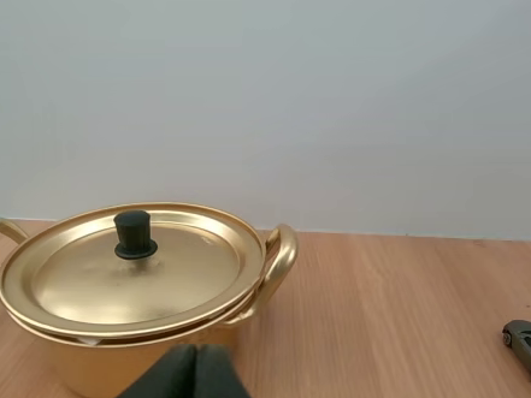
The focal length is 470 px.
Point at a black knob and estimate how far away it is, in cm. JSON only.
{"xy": [136, 244], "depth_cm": 29.4}
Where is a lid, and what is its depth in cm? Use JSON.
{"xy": [141, 271], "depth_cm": 28.5}
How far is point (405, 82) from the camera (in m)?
0.42
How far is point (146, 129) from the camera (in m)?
0.46
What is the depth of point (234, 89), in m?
0.43
